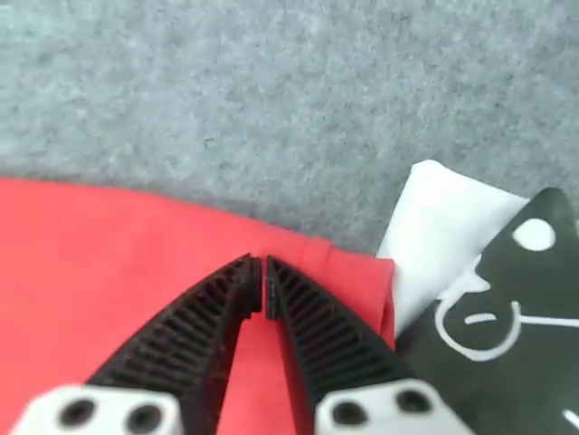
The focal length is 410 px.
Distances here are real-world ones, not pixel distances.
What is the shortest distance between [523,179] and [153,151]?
0.13 m

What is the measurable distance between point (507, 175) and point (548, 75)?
0.04 meters

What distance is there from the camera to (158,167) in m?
0.14

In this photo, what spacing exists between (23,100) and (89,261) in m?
0.06

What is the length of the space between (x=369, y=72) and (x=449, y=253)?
6.7 centimetres

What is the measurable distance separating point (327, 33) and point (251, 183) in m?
0.06

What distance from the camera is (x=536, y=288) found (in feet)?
0.43

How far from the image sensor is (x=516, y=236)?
5.14 inches

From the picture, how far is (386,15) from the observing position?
134mm

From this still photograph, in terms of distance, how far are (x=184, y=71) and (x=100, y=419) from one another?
10.4 centimetres

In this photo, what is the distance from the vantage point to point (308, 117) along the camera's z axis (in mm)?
140

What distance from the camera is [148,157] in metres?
0.14

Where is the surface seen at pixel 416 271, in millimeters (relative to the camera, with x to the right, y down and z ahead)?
(46, 20, 143)

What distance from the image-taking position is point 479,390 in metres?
0.14

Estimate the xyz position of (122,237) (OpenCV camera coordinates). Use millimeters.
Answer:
(-55, 9, 140)

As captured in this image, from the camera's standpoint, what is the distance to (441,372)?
13.9cm

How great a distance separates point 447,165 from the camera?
147 millimetres

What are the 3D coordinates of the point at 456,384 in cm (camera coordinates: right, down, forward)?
(5.8, 5.8, 14.0)
